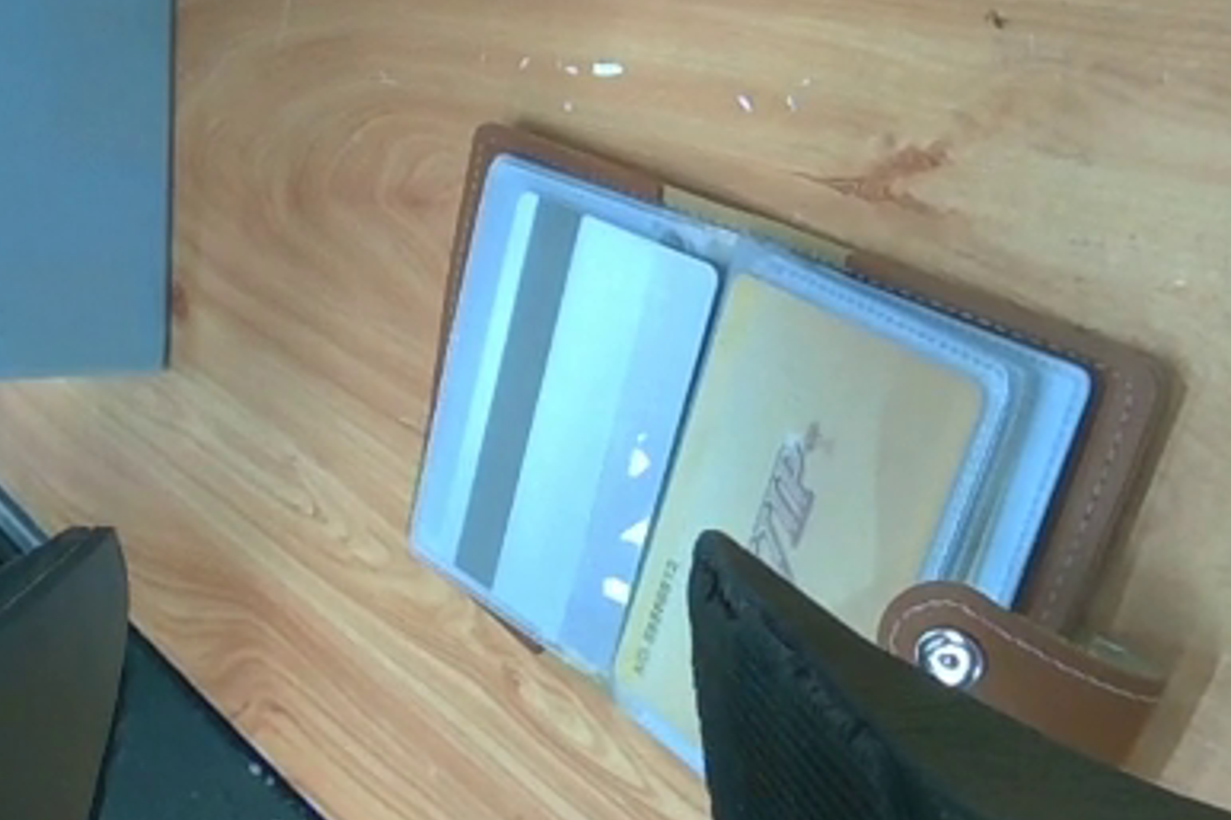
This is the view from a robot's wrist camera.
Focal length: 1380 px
Which arrow key, right or left, moves a cursor on this image from the gold card @ <830, 422> toward the grey credit card @ <585, 301>?
Answer: left
The arm nudges the gold card @ <830, 422> directly toward the grey credit card @ <585, 301>. In which image direction does the gold card @ <830, 422> move, right or left?
Answer: left
